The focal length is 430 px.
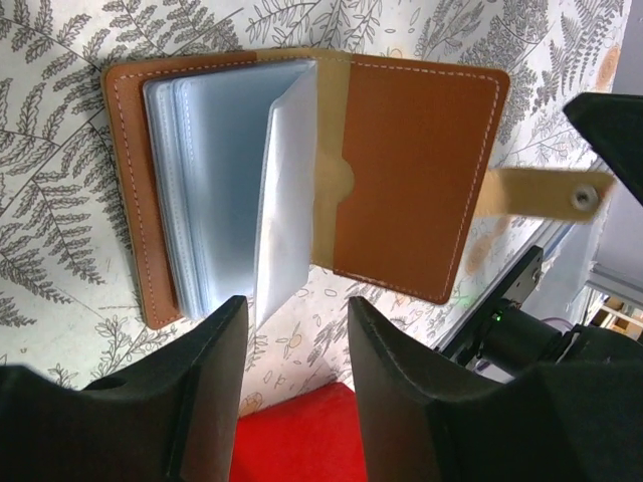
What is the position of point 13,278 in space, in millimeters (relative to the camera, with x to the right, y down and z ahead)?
(-99, 12, 134)

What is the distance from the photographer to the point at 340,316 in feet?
0.90

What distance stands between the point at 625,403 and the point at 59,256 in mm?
156

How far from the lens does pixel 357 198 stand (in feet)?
0.61

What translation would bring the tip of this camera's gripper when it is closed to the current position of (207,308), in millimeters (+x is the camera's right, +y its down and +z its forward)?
(-40, 8, 30)

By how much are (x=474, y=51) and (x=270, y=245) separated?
0.18 metres

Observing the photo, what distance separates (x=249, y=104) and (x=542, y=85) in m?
0.27

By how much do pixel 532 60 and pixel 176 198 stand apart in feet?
0.91

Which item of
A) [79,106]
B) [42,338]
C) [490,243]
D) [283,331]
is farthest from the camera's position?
[490,243]

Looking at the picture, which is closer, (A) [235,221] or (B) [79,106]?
(B) [79,106]

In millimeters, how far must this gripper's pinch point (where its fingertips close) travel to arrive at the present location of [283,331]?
98

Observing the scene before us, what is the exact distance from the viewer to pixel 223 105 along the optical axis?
0.484 feet

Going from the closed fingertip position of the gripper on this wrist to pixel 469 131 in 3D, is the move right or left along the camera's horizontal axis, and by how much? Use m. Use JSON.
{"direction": "right", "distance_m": 0.061}

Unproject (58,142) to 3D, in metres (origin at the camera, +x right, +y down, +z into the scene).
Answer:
(-0.080, -0.030, 0.128)

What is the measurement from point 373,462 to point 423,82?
12.6cm

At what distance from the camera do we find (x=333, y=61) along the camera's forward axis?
0.17 metres

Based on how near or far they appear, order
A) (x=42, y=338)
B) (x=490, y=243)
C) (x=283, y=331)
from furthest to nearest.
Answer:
(x=490, y=243) > (x=283, y=331) > (x=42, y=338)

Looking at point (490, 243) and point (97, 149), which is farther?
point (490, 243)

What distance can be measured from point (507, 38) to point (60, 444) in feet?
1.02

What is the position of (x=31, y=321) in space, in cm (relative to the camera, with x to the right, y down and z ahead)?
(-10.0, 2.8, 14.4)

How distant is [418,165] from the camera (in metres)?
0.17

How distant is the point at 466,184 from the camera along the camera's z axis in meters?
0.16

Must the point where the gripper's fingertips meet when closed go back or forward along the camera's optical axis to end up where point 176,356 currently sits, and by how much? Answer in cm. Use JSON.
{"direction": "back", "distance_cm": 6.2}

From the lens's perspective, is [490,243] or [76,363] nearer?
[76,363]

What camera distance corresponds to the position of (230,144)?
0.508 ft

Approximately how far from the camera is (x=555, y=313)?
66.9cm

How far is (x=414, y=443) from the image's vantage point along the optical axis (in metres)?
0.06
